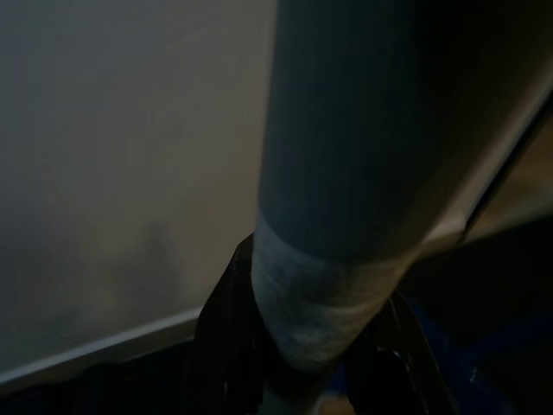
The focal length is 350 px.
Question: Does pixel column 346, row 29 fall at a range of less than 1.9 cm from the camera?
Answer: No.

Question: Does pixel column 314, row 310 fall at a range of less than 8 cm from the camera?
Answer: Yes.

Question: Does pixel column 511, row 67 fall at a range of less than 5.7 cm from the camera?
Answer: Yes.

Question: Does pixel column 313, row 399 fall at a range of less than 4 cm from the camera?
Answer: No.

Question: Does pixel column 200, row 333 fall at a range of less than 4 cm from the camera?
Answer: No.

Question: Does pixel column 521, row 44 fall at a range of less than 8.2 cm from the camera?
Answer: Yes.

